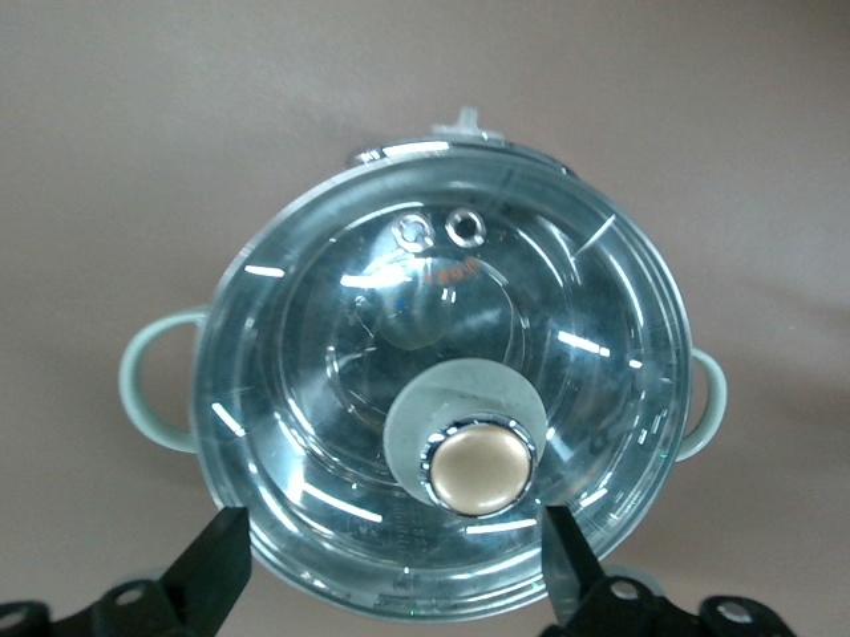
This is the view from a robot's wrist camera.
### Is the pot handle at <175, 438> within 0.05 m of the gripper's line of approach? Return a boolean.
false

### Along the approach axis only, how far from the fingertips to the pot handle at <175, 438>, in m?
0.086 m

